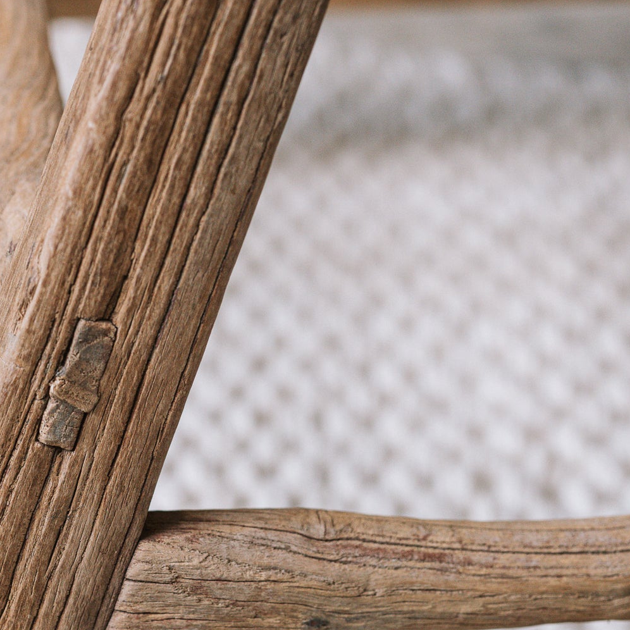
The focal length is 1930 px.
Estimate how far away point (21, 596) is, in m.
0.468
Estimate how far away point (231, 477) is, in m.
0.634
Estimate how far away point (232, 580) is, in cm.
47.1
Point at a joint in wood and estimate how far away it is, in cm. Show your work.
Pixel: (76, 383)
Edge pixels: (51, 446), (102, 320)
Size in the image = sqrt((102 - 51)^2 + (446 - 320)^2) = 136 px
Actual size ≈ 3.2 cm
Depth = focal length * actual size / size in the image = 1930 * 3.2 / 136 = 45.4 cm
